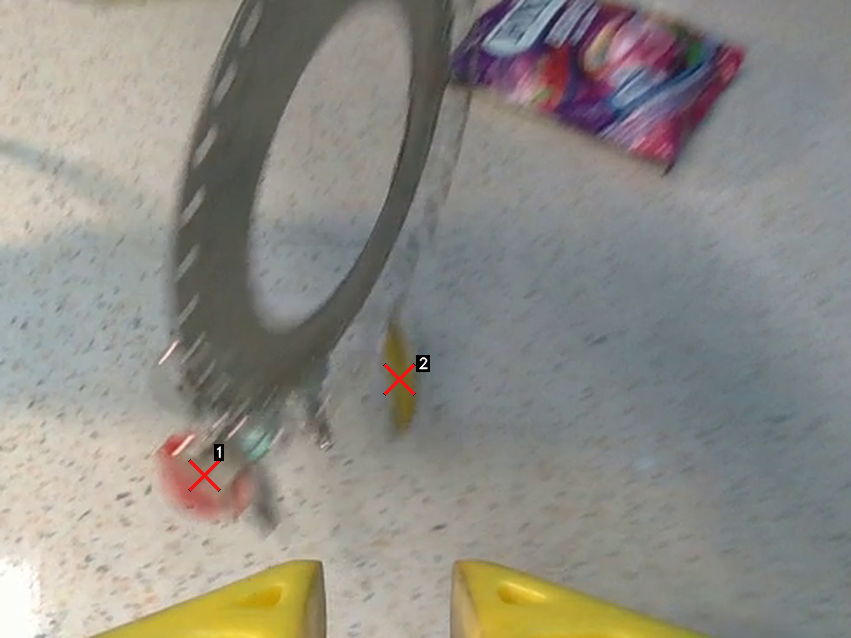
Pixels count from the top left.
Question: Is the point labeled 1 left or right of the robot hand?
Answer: left

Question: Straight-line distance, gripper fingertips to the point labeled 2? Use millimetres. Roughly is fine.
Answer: roughly 219 millimetres

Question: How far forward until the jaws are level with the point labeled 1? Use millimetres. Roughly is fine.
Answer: roughly 73 millimetres

